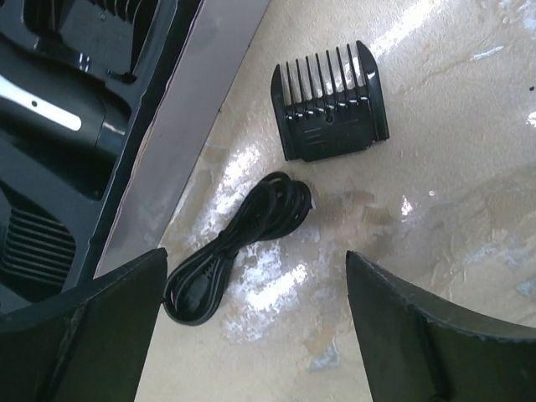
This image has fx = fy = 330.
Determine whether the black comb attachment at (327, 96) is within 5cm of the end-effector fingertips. No
